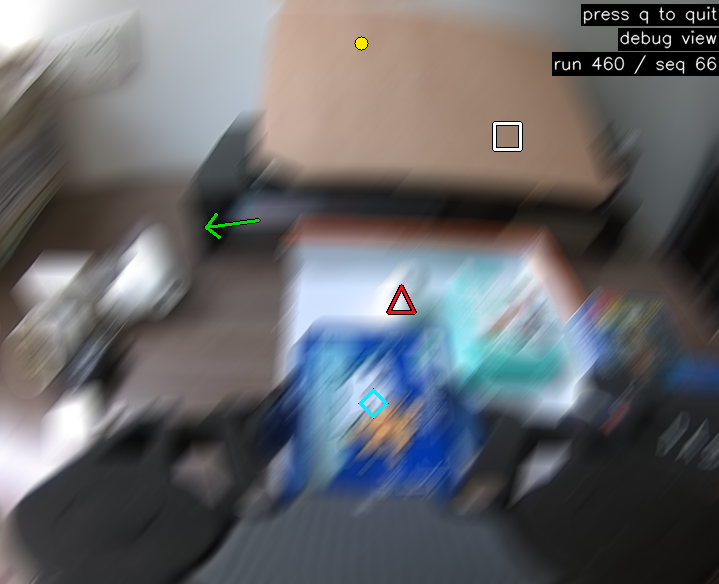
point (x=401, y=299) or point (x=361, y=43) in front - Point (x=401, y=299)
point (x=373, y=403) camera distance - 5 in
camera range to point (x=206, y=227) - 13 in
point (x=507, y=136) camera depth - 13 in
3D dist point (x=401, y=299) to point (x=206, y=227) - 8 in
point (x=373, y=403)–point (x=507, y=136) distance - 13 in
